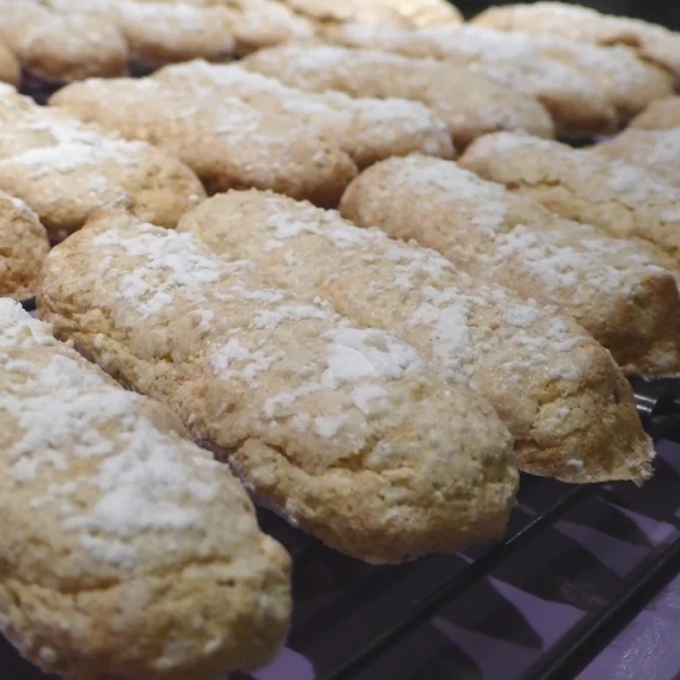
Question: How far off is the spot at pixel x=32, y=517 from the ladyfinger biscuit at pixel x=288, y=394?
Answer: Approximately 0.047 m.

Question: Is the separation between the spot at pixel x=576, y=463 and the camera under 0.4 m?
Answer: Yes.

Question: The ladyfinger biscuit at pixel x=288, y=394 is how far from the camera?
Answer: I'd estimate 0.225 m.

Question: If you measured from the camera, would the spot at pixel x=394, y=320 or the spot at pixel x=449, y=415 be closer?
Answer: The nearer one is the spot at pixel x=449, y=415.

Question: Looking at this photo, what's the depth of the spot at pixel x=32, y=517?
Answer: It's about 0.198 m away.

